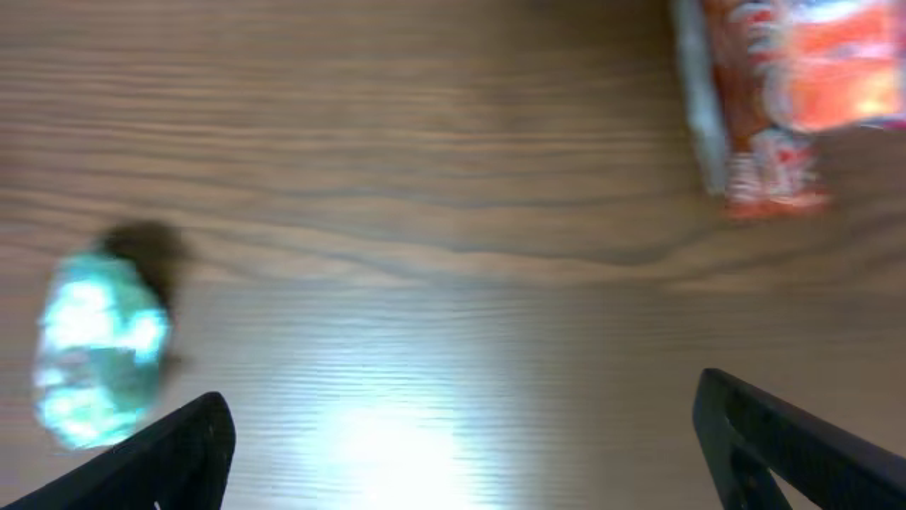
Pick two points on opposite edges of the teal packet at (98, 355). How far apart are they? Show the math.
Real size: about 11.1 cm
Edge pixels: (79, 447), (119, 256)
Size in pixels = sqrt((119 - 79)^2 + (447 - 256)^2) = 195 px
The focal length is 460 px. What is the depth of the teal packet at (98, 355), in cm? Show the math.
Depth = focal length * real size / size in pixels = 460 * 11.1 / 195 = 26.2 cm
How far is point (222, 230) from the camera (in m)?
0.27
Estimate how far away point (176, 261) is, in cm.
27.5
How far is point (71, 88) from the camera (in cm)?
26.4
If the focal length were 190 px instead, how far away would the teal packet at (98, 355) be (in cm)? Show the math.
Depth = focal length * real size / size in pixels = 190 * 11.1 / 195 = 10.8 cm
